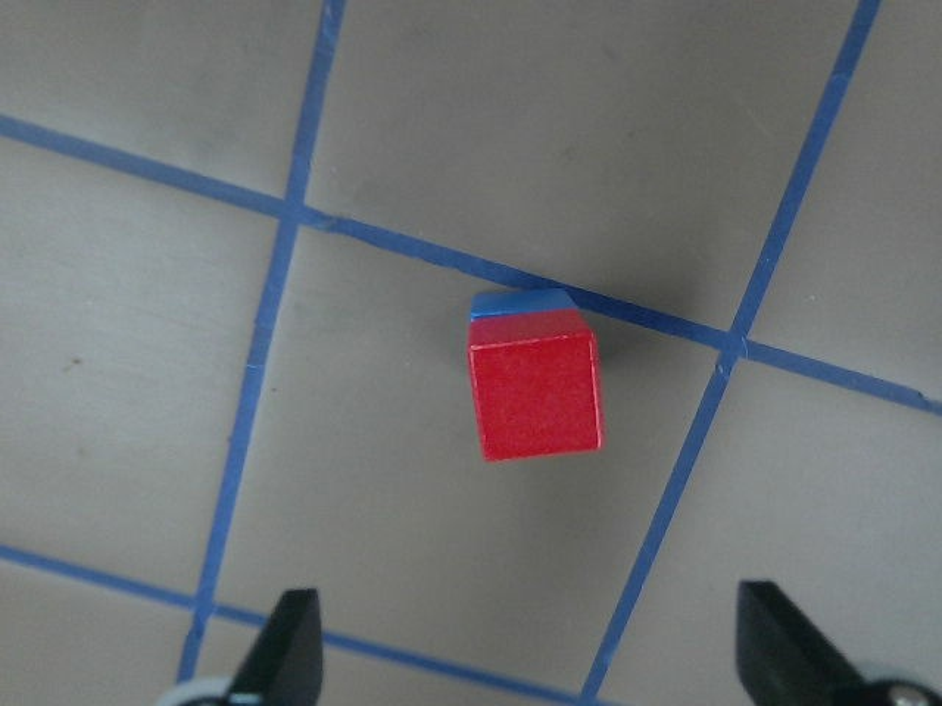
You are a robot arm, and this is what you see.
> Quick one: in the hand's frame, is the red block located at (532, 361) up or down from the tool line, and how far? (in centimeters) Leave out the unit. Count up as positive.
4.5
> How much farther forward along the gripper's axis is the blue block located at (532, 300) than the fingertips? (in centimeters) Leave out the unit.
16.9
> Which way should I jog the tool to line it up with the blue block located at (532, 300), left or right?
right
> Work out how far the red block located at (532, 361) is from the camera's viewpoint. (in centimeters) Leave out the unit.
25.9
> The blue block located at (532, 300) relative to the end effector axis, up/down, as seen from the wrist camera? (in centimeters) Leave out the unit. Count up as positive.
6.6
